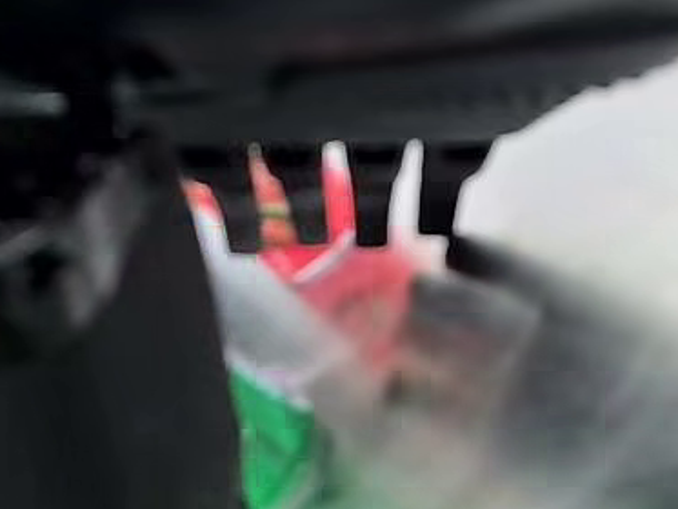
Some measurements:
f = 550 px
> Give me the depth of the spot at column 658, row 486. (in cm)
8.2 cm.
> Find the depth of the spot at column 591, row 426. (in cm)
9.8 cm.
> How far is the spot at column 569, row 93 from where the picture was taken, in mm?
67 mm.
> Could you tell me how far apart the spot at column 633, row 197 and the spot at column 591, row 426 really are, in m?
0.060 m.
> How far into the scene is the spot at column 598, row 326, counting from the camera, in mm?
111 mm.
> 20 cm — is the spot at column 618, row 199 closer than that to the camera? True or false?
True.
